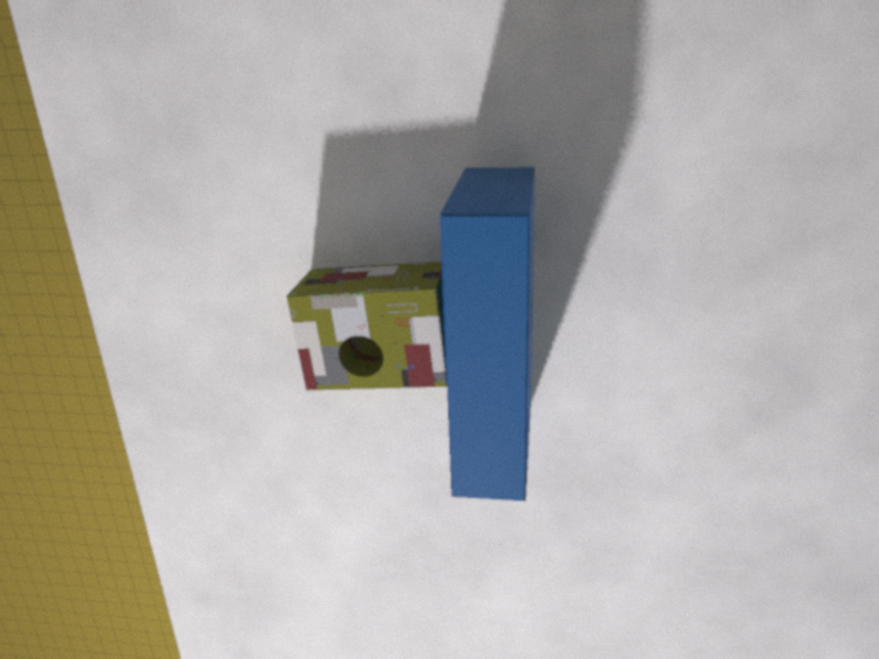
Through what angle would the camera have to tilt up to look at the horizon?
64 deg

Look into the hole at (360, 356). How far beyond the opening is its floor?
2.1 centimetres

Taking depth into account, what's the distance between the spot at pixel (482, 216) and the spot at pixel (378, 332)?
9.1 centimetres

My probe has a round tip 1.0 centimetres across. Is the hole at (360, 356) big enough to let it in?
yep

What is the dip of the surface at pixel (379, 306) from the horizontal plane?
0 deg

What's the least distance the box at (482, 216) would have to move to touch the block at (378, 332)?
0.6 centimetres

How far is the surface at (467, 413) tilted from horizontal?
0 deg

